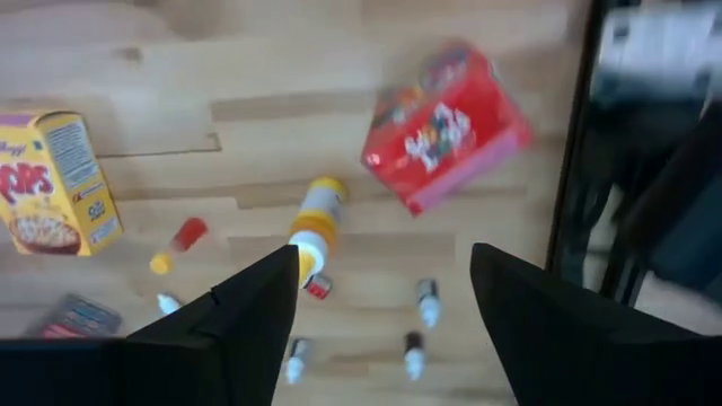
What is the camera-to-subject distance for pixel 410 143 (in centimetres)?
16.8

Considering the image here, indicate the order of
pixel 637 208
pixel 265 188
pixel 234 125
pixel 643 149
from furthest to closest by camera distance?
pixel 265 188, pixel 234 125, pixel 643 149, pixel 637 208

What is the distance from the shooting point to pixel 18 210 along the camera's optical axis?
0.313 meters

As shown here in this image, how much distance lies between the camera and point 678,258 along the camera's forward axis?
0.498 feet

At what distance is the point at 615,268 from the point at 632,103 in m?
0.167

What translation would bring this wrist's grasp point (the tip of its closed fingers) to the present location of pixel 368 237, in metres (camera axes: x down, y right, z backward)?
(0.013, -0.002, -0.234)

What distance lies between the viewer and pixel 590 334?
61mm

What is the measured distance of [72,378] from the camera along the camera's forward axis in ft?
0.118

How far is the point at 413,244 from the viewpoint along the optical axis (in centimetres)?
34.2

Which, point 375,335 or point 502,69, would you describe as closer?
point 502,69

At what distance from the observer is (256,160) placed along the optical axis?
31.6 cm

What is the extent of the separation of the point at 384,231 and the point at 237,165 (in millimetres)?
143

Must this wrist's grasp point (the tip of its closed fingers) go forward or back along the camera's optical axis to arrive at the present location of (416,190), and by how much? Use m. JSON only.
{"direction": "forward", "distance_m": 0.070}

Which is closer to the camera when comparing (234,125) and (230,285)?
(230,285)

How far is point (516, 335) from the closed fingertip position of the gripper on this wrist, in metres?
0.038

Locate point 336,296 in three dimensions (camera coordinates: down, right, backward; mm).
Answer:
(97, -23, -383)

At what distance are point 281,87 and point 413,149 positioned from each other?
15.7 centimetres

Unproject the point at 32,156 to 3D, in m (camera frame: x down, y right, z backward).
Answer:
(-0.037, -0.258, -0.287)

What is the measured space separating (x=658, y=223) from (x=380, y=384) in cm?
36.7

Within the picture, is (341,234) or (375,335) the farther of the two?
(375,335)

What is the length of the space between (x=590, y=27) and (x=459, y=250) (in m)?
0.199

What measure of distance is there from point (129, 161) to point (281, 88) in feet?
0.534

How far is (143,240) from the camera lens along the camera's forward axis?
1.222 ft

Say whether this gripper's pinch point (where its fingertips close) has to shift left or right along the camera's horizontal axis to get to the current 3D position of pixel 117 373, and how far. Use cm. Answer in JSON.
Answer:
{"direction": "left", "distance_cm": 3.5}

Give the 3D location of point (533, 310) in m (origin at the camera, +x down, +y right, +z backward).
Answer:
(0.023, 0.036, -0.076)

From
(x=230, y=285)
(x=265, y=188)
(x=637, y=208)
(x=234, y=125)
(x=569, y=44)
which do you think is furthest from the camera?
(x=265, y=188)

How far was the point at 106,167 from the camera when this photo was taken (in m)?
0.335
